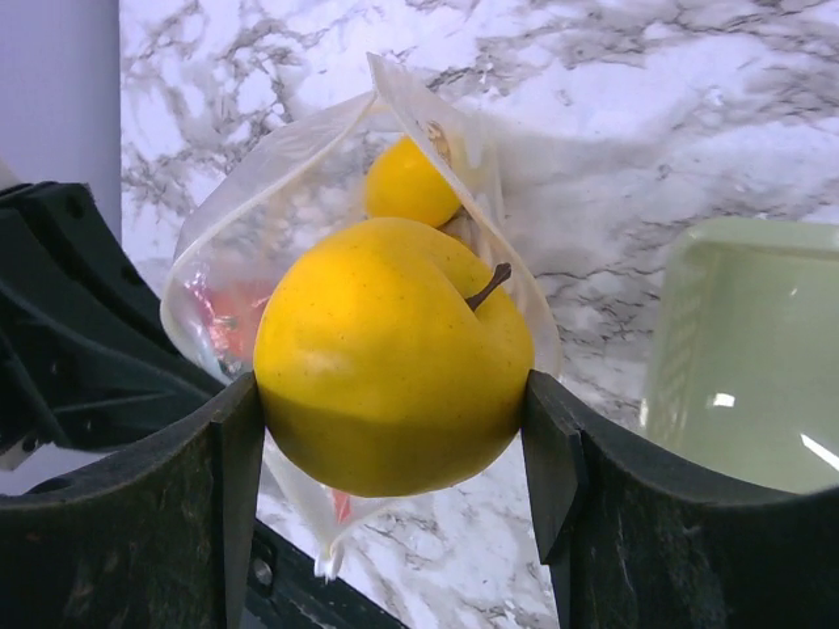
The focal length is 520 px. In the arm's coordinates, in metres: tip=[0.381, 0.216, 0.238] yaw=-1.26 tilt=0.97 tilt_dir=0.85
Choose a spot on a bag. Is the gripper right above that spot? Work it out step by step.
Bag: pixel (207, 321)
Where the gripper would land: (398, 380)
Error right in the picture ≈ -0.093 m
Error up in the picture ≈ 0.012 m
Picture right, in the arm's axes = (cos(yaw), sin(yaw)) = (cos(-1.26), sin(-1.26)) = (0.306, -0.952)
Picture up, in the arm's axes = (-sin(yaw), cos(yaw)) = (0.952, 0.306)
Move = error right · picture right + error up · picture up = -0.093 · (0.306, -0.952) + 0.012 · (0.952, 0.306) = (-0.017, 0.092) m
Target = tip + move = (0.381, 0.216) + (-0.017, 0.092) = (0.364, 0.308) m
Distance to move = √((-0.017)² + 0.092²) = 0.094 m
Lined up (within 0.02 m)? 0.094 ≥ 0.02, so no
